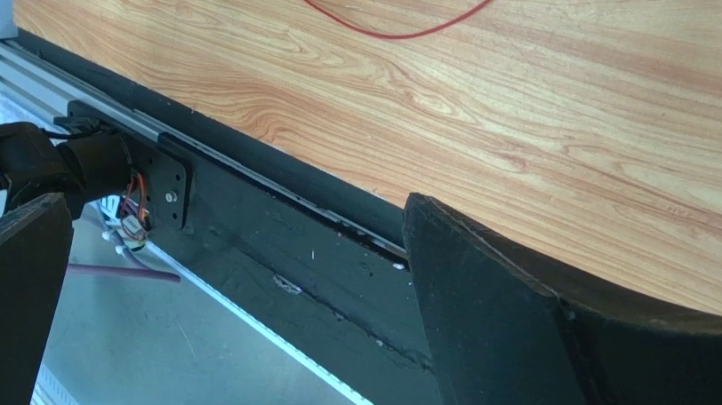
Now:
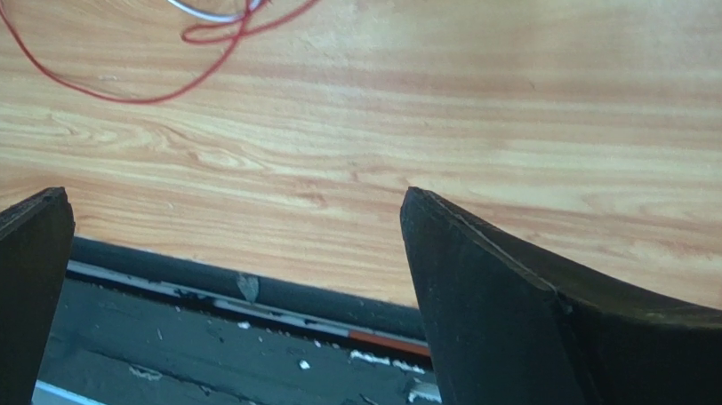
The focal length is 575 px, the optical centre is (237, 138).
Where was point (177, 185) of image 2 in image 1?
[383, 119]
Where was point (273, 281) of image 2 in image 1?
hidden
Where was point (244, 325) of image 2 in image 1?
[399, 266]
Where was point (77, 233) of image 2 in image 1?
[271, 142]
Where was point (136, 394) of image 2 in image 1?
[269, 303]
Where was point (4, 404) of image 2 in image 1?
on the gripper
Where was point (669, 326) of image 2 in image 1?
on the gripper
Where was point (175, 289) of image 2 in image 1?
[339, 220]
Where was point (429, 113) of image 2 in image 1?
[671, 105]
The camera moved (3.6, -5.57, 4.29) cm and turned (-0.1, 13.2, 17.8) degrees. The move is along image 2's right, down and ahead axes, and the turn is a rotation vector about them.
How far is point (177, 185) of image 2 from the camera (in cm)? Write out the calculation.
Match in image 1: (383, 119)
Lens distortion: small
With the camera's turn undone = (383, 119) rotated by (0.1, -13.2, -17.8) degrees = (237, 96)
Parallax in y = 96 - 185 = -89 px
Pixels from centre = 96 - 138 = -42 px
Depth = (focal length * move down - pixels from centre * move ahead) / parallax = (575 * (-5.57) - (-42) * 4.29) / (-89) = (-3202.75 - (-180.18)) / (-89) = -3022.57 / (-89) = 34.0 cm
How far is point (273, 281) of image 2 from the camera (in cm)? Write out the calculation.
Match in image 1: hidden, so can't triangulate
Depth ~ 35.5 cm
